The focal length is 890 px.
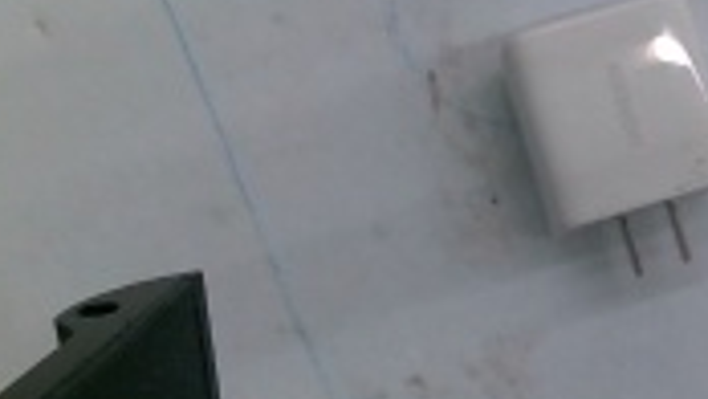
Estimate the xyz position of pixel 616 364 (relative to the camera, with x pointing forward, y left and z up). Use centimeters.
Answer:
(22.1, -6.8, -4.3)

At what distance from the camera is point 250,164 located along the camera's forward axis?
243mm

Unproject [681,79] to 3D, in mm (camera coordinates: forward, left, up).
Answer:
(207, -79, 30)

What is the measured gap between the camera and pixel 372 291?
0.234m

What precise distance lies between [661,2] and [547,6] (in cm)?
3.4

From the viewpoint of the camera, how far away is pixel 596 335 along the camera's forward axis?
0.732 ft

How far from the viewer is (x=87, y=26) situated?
255 mm

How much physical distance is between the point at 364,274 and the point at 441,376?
0.109ft

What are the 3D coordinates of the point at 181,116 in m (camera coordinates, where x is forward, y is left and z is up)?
(0.248, 0.043, 0.021)

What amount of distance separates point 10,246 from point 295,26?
0.304 feet

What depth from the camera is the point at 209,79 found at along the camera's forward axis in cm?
24.8

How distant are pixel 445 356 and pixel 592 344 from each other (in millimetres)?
39

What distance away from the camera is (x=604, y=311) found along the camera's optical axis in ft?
0.733

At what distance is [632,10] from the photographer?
21.1 centimetres

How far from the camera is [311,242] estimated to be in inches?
9.37

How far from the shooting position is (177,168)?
24.6 centimetres
